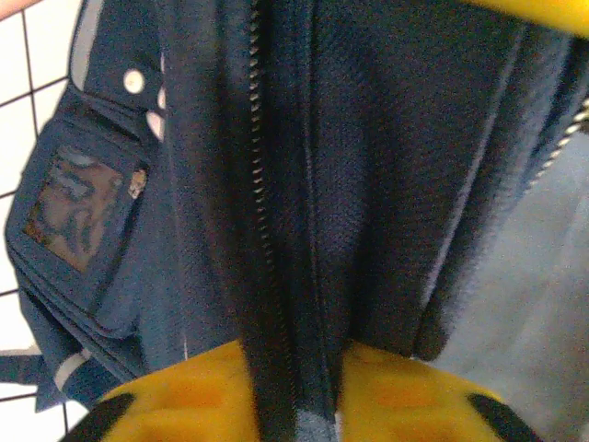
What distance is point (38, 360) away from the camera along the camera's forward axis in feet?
1.106

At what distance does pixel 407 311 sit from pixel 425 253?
0.045 ft

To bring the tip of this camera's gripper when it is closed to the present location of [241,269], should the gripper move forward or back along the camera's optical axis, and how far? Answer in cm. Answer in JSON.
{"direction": "back", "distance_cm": 1.9}

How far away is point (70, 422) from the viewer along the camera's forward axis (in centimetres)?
32.7

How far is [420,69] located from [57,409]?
16.14 inches

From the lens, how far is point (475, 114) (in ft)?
0.207

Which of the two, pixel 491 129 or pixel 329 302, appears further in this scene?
pixel 329 302

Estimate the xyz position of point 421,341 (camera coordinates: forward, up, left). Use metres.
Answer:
(0.078, -0.026, -0.028)

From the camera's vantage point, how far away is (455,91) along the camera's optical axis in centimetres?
6.5

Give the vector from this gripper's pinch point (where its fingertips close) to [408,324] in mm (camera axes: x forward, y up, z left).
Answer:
(-15, 12, -23)

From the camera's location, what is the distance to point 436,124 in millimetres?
68

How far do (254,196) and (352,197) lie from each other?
0.022m

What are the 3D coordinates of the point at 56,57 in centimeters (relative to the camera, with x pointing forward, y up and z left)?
(37.3, 17.1, 24.5)

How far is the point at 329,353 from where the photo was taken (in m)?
0.083

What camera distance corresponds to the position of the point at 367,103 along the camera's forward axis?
76mm

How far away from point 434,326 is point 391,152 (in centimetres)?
3.8

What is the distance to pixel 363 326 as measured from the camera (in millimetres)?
86

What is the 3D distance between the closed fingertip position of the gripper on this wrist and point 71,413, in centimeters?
33.9

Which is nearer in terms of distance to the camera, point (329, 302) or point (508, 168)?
point (508, 168)

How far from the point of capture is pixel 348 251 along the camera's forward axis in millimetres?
84

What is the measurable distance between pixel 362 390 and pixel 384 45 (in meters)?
0.065

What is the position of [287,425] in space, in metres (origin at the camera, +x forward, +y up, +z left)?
(0.075, -0.042, 0.001)

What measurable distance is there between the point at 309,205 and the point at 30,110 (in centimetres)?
42.1

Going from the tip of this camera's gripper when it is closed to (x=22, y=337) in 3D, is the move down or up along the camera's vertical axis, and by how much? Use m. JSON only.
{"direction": "down", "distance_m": 0.077}
